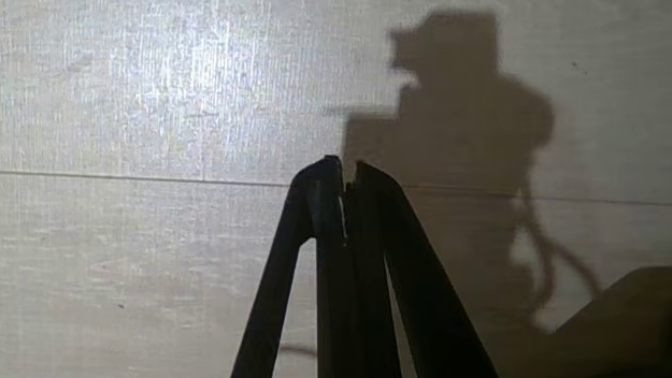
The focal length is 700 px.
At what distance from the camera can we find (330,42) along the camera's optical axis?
0.536 meters

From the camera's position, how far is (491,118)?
55.2cm

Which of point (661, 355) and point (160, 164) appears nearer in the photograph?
point (160, 164)

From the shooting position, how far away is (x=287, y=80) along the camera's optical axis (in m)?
0.539

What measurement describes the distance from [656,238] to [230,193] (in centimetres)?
34.1

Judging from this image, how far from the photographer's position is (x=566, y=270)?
1.892ft

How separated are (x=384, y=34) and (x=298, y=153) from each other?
4.34 inches

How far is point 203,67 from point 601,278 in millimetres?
359

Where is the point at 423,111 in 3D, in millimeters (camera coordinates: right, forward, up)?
(66, 548, 60)

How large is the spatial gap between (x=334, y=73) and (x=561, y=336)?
0.932 feet

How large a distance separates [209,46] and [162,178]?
109mm

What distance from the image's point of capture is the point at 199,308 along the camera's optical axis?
565 mm

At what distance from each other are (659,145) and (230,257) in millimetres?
346

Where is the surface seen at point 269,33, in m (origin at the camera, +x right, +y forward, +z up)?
(-0.051, 0.532, 0.118)

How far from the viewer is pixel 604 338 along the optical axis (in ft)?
1.930

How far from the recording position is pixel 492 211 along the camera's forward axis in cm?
56.5

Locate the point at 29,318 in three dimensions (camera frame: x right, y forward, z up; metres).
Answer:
(-0.254, 0.560, -0.107)

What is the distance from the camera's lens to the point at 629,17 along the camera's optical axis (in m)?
0.545

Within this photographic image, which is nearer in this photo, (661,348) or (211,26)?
(211,26)

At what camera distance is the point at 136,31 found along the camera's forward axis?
0.526 m

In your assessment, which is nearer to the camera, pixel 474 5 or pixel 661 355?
pixel 474 5
